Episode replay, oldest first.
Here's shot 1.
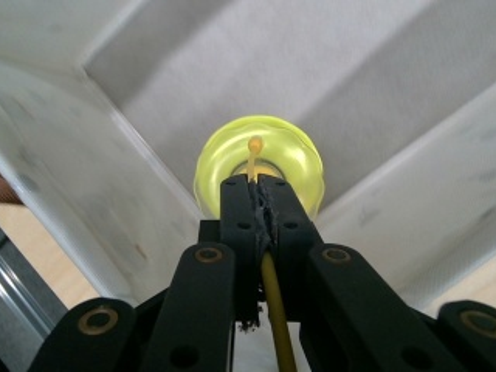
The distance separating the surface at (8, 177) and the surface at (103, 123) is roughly 15.9 centimetres.
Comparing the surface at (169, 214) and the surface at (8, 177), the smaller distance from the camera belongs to the surface at (8, 177).
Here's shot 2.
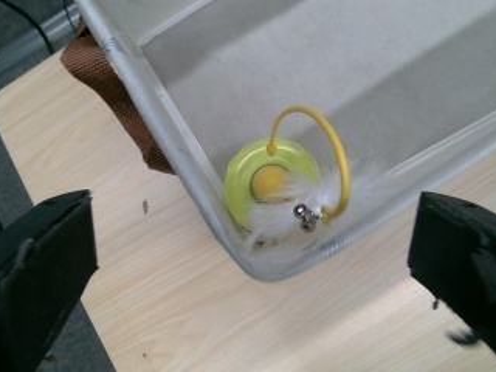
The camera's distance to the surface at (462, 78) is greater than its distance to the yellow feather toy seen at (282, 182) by 7.3 centimetres.
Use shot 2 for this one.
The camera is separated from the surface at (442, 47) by 35.3 centimetres.
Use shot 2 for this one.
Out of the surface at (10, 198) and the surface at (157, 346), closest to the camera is the surface at (157, 346).
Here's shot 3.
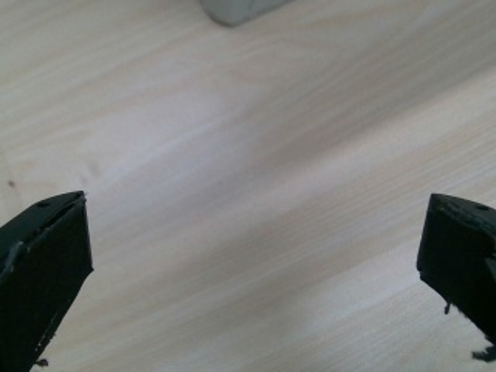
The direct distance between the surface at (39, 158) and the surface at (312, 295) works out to 17.2 centimetres.
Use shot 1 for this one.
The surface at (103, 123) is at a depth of 29.1 centimetres.
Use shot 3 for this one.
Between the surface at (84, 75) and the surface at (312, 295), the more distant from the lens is the surface at (84, 75).
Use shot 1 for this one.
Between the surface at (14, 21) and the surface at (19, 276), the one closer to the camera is the surface at (14, 21).
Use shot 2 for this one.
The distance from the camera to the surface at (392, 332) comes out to 32.6 centimetres.
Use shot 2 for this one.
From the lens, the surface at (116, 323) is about 34.2 centimetres away.
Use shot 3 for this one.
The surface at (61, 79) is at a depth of 20.2 centimetres.
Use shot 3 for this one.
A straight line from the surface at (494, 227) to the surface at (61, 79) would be 22.5 centimetres long.
